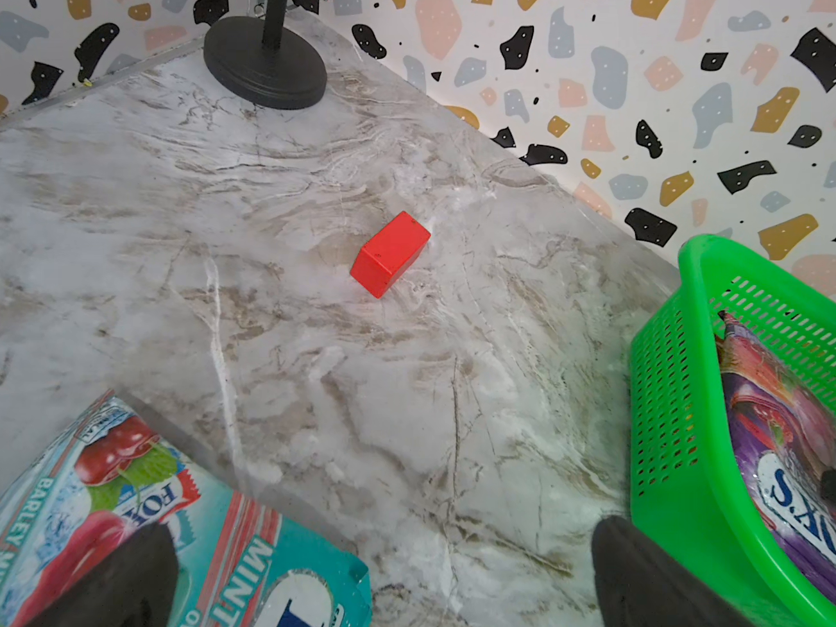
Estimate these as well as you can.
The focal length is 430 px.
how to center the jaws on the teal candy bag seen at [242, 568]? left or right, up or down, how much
left by 5.7 centimeters / down by 8.2 centimeters
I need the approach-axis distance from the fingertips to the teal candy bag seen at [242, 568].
4.7 centimeters
